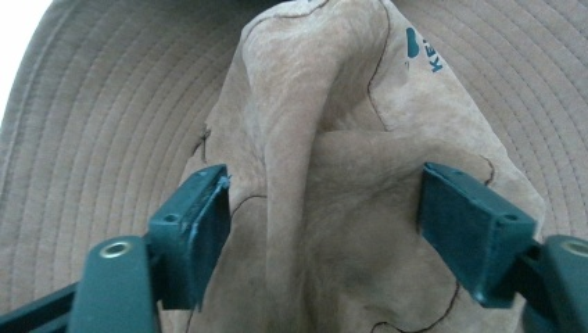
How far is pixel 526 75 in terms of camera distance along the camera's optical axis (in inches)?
7.21

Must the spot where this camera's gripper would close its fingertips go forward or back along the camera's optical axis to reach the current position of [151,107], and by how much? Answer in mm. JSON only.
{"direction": "forward", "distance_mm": 63}

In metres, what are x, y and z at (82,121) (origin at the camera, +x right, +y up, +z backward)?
(-0.117, 0.025, -0.166)

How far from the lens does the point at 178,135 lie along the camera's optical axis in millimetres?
185

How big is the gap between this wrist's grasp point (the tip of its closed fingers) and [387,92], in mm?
54

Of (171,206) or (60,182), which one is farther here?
(60,182)

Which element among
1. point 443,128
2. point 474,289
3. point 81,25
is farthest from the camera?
point 81,25

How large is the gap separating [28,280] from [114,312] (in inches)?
6.51

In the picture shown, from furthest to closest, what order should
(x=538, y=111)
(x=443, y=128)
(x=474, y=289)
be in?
(x=538, y=111)
(x=443, y=128)
(x=474, y=289)

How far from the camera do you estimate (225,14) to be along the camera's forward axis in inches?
6.88

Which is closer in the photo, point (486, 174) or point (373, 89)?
point (486, 174)

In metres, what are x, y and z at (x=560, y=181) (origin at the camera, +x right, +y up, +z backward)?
(0.154, -0.008, -0.173)

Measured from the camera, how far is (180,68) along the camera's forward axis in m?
0.18

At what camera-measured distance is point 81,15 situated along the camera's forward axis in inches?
5.79

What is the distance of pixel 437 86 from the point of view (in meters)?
0.13

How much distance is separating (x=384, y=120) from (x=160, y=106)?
0.425 ft

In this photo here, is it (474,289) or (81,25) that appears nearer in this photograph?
(474,289)

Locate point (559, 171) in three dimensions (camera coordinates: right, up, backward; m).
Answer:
(0.154, -0.003, -0.173)

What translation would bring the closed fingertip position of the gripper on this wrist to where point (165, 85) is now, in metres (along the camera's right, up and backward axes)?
(-0.085, 0.055, -0.062)

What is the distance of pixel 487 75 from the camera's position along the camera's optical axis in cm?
18.5

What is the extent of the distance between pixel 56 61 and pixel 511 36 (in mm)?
261

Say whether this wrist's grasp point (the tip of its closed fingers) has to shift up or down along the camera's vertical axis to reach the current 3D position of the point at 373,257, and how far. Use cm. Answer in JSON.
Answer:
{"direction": "down", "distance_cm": 2.0}

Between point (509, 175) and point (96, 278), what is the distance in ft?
0.36

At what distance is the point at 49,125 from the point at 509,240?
206 millimetres

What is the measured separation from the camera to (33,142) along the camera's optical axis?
159 mm

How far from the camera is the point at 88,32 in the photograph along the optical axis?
0.15m
